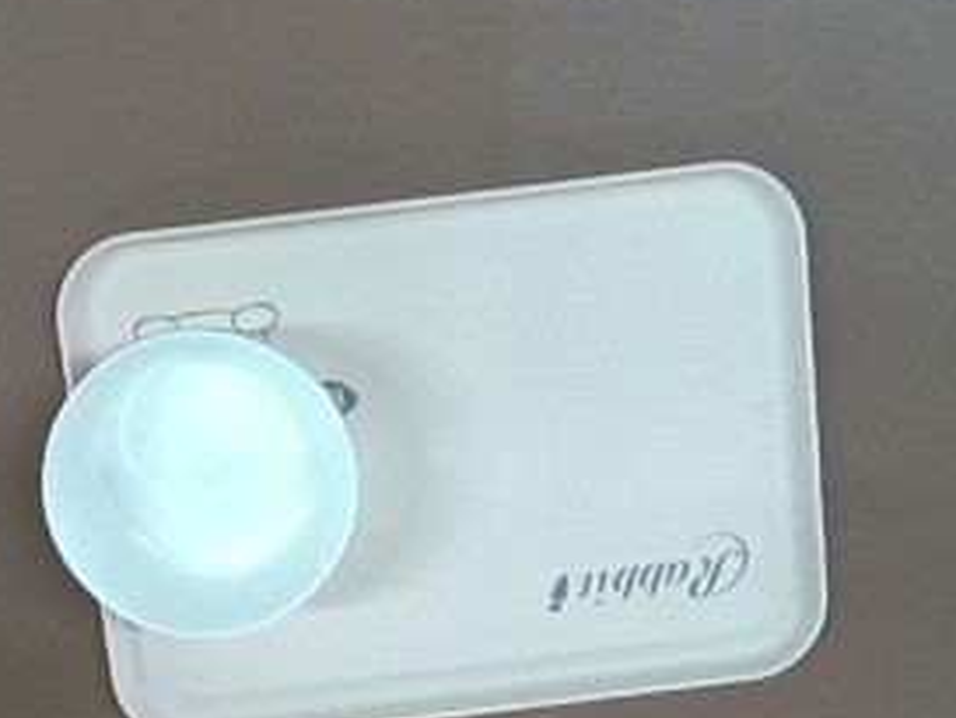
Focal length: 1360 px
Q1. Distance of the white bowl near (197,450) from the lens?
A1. 55.3 cm.

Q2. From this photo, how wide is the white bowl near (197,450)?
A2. Approximately 11.9 cm.

